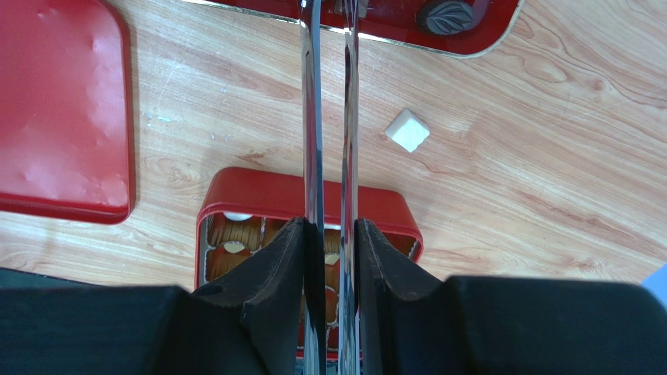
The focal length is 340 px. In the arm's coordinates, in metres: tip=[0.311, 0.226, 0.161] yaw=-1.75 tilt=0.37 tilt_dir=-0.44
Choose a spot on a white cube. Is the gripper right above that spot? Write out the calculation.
White cube: pixel (408, 132)
Going straight down, the gripper lands at: (311, 119)
Offset right in the image ~ 0.077 m
Offset up in the image ~ -0.008 m
Image right, in the arm's axes = (cos(yaw), sin(yaw)) = (cos(-1.75), sin(-1.75)) = (-0.178, -0.984)
Image up, in the arm's axes = (-sin(yaw), cos(yaw)) = (0.984, -0.178)
Move = offset right * image right + offset up * image up = 0.077 * (-0.178, -0.984) + (-0.008) * (0.984, -0.178) = (-0.022, -0.074) m
Target = tip + move = (0.311, 0.226) + (-0.022, -0.074) = (0.289, 0.152) m
Distance to move = sqrt((-0.022)**2 + (-0.074)**2) = 0.077 m
Lined up (within 0.02 m)? 0.077 >= 0.02, so no
